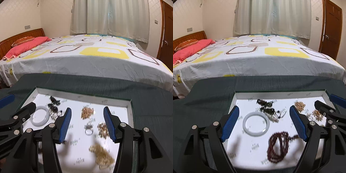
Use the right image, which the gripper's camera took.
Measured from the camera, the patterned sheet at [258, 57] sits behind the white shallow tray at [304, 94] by 5.5 inches.
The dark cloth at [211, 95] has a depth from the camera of 11.6 inches.
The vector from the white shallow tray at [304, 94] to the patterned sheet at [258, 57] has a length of 10.8 inches.
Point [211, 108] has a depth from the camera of 9.4 inches.
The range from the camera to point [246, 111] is 9.0 inches.
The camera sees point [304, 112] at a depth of 8.4 inches.
